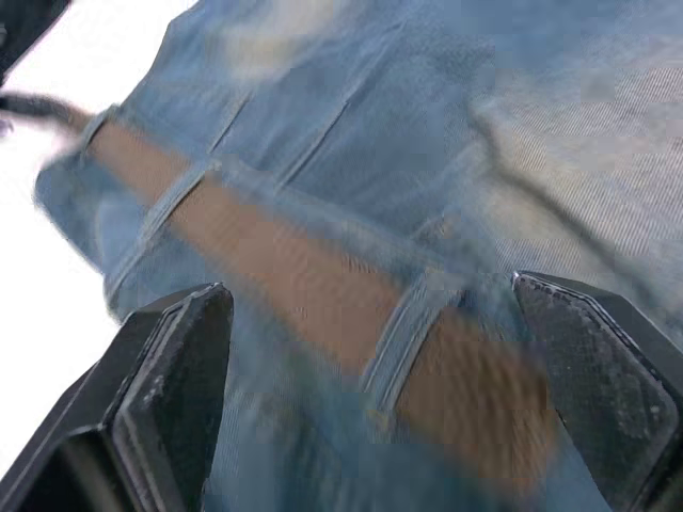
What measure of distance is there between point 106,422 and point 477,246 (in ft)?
0.338

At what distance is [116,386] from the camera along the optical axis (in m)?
0.060

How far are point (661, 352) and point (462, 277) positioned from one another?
0.060 m

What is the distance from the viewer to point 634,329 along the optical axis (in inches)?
2.66

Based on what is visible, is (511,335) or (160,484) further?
(511,335)

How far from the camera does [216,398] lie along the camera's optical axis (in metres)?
0.083

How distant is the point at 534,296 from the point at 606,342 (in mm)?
26

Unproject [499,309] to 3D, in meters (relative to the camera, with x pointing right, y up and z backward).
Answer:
(0.043, -0.015, -0.112)

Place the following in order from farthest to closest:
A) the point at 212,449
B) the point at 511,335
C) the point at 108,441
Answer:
the point at 511,335
the point at 212,449
the point at 108,441

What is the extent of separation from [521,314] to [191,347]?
0.266ft

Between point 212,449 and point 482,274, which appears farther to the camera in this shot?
point 482,274

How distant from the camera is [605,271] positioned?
0.114 meters

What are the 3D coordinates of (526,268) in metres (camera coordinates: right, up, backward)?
(0.053, -0.004, -0.117)

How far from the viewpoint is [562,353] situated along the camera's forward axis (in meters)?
0.082

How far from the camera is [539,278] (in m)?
0.092

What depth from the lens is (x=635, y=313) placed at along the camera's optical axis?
7.1cm

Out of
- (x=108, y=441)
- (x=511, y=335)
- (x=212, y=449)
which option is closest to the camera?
(x=108, y=441)

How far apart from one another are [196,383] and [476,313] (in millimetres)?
74

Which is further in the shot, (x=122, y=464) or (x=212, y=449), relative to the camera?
(x=212, y=449)

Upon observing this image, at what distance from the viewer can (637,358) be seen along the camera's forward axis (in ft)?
0.204

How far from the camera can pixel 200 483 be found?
0.073 meters

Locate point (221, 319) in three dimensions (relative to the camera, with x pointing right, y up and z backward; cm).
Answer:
(-2.6, -1.5, -9.2)
